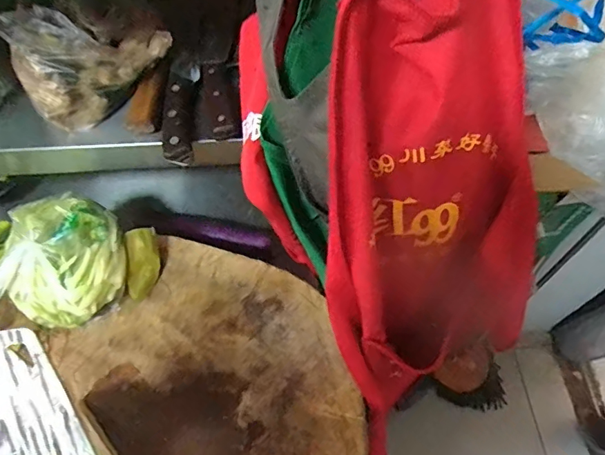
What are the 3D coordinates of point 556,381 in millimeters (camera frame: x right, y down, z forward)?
(732, 443, 1374)

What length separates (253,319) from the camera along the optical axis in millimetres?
558

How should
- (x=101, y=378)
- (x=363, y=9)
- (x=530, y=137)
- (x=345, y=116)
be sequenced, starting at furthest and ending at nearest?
1. (x=530, y=137)
2. (x=101, y=378)
3. (x=345, y=116)
4. (x=363, y=9)

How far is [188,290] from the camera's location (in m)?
0.575

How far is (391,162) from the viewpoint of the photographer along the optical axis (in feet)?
1.337

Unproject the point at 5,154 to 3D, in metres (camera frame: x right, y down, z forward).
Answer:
(-0.327, -0.080, 0.541)

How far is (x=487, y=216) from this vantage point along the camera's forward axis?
19.08 inches

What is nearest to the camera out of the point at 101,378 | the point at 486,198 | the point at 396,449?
the point at 486,198

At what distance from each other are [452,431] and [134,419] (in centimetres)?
101.5

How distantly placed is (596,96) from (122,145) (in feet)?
1.913

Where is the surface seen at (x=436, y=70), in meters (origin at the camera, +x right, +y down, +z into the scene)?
(0.103, -0.120, 0.368)

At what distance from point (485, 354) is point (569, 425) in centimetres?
30.2

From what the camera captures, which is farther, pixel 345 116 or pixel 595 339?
pixel 595 339

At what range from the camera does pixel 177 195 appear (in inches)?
30.95

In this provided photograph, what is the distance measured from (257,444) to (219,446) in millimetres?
38

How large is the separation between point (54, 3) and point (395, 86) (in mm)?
342

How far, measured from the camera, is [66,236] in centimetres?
53.3

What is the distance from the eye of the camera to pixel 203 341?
547 millimetres

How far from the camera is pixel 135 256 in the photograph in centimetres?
55.5

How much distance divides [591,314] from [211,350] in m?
1.163

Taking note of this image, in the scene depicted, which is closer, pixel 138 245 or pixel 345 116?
pixel 345 116

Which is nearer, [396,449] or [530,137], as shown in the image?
[530,137]

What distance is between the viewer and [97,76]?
541mm
